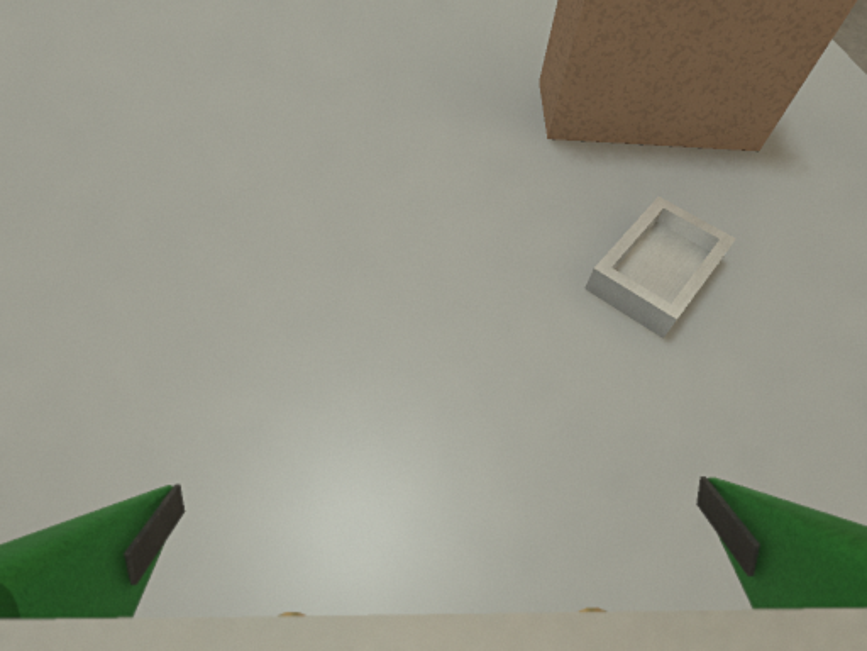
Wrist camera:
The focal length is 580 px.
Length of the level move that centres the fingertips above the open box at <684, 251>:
22.8 cm
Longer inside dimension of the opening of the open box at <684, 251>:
6.3 cm
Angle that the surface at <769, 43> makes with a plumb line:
0°
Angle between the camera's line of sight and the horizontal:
56°
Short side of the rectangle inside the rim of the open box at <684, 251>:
3.7 cm
